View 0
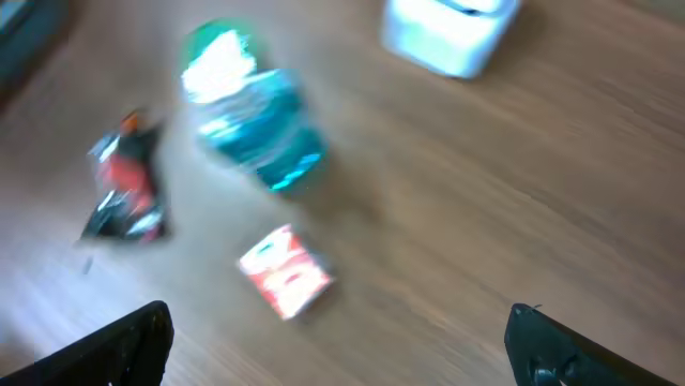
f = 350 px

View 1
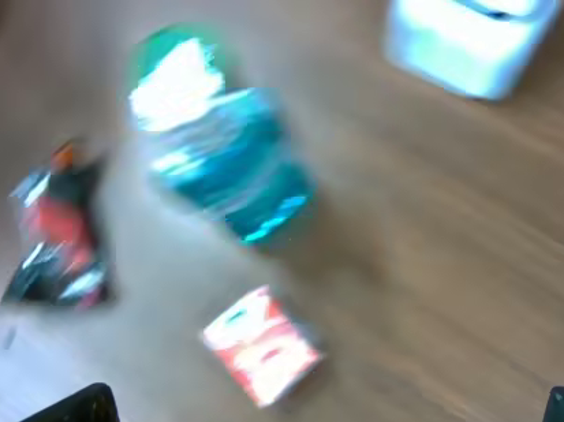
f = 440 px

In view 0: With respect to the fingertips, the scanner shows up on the right side of the frame.
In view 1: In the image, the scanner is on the right.
